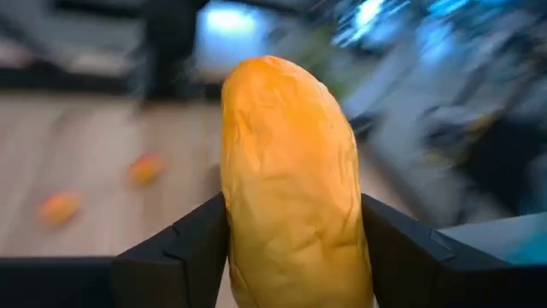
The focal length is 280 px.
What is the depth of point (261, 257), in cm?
8.5
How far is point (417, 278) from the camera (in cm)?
6.7
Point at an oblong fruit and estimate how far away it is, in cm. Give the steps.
Pixel: (291, 179)
Opposite edges: (222, 191), (358, 177)
Span in the image = √((358 − 222)² + (191 − 177)²) = 137 px
True span ≈ 4.7 cm
Depth = focal length × true span / span in the image = 280 × 4.7 / 137 = 9.6 cm
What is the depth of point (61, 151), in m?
0.381
